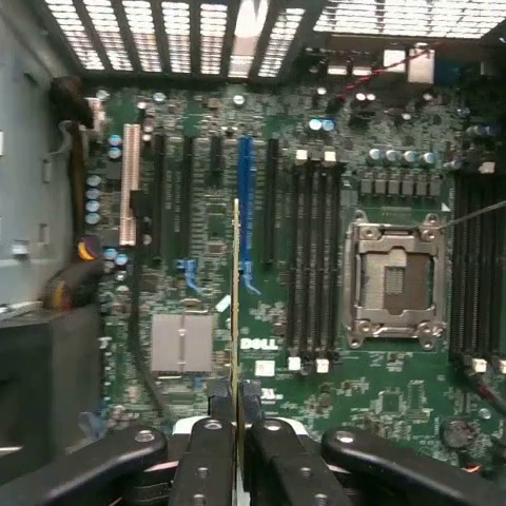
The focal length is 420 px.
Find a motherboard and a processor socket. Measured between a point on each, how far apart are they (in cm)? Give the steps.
Motherboard: pixel (366, 295), depth ≈ 30.9 cm
Processor socket: pixel (394, 263), depth ≈ 30.9 cm
Difference in the image plane ≈ 3.3 cm
Depth difference = 30.9 − 30.9 = 0.0 cm
Straight-line distance = √(difference in the image plane² + depth difference²) = √(3.3² + 0.0²) = 3.3 cm
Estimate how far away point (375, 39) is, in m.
0.277
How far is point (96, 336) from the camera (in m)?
0.275
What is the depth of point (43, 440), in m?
0.187
